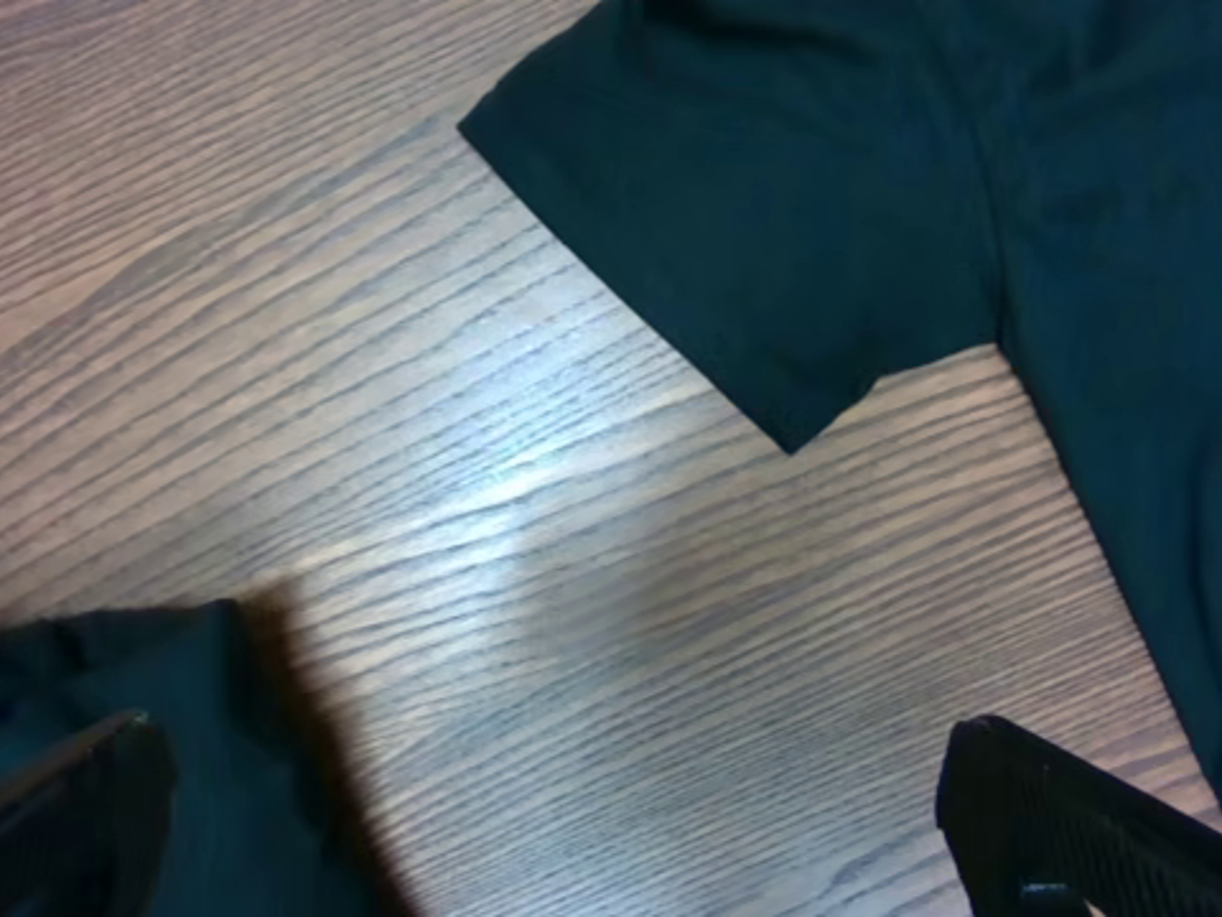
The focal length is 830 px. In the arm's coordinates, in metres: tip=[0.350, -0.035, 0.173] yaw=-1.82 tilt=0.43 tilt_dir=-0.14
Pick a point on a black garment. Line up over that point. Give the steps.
Black garment: pixel (864, 182)
Going straight down, the gripper lands at: (584, 559)
Offset right in the picture ≈ 0.091 m
Offset up in the picture ≈ 0.125 m
Picture right, in the arm's axes = (cos(yaw), sin(yaw)) = (cos(-1.82), sin(-1.82)) = (-0.247, -0.969)
Picture up, in the arm's axes = (-sin(yaw), cos(yaw)) = (0.969, -0.247)
Move = offset right * picture right + offset up * picture up = 0.091 * (-0.247, -0.969) + 0.125 * (0.969, -0.247) = (0.099, -0.119) m
New position = tip + move = (0.350, -0.035) + (0.099, -0.119) = (0.449, -0.154) m
Length of the move = sqrt(0.099^2 + (-0.119)^2) = 0.155 m
Lined up already (within 0.02 m)? 0.155 >= 0.02, so no
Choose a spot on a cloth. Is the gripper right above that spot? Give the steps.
Cloth: pixel (100, 663)
Going straight down, the gripper lands at: (584, 559)
Offset right in the picture ≈ -0.158 m
Offset up in the picture ≈ -0.034 m
Picture right, in the arm's axes = (cos(yaw), sin(yaw)) = (cos(-1.82), sin(-1.82)) = (-0.247, -0.969)
Picture up, in the arm's axes = (-sin(yaw), cos(yaw)) = (0.969, -0.247)
Move = offset right * picture right + offset up * picture up = -0.158 * (-0.247, -0.969) + (-0.034) * (0.969, -0.247) = (0.006, 0.161) m
New position = tip + move = (0.350, -0.035) + (0.006, 0.161) = (0.356, 0.126) m
Length of the move = sqrt(0.006^2 + 0.161^2) = 0.161 m
Lined up (within 0.02 m)? 0.161 >= 0.02, so no
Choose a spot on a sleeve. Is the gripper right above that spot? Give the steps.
Sleeve: pixel (729, 141)
Going straight down, the gripper lands at: (584, 559)
Offset right in the picture ≈ 0.046 m
Offset up in the picture ≈ 0.139 m
Picture right, in the arm's axes = (cos(yaw), sin(yaw)) = (cos(-1.82), sin(-1.82)) = (-0.247, -0.969)
Picture up, in the arm's axes = (-sin(yaw), cos(yaw)) = (0.969, -0.247)
Move = offset right * picture right + offset up * picture up = 0.046 * (-0.247, -0.969) + 0.139 * (0.969, -0.247) = (0.123, -0.079) m
New position = tip + move = (0.350, -0.035) + (0.123, -0.079) = (0.473, -0.114) m
Length of the move = sqrt(0.123^2 + (-0.079)^2) = 0.146 m
Lined up (within 0.02 m)? 0.146 >= 0.02, so no
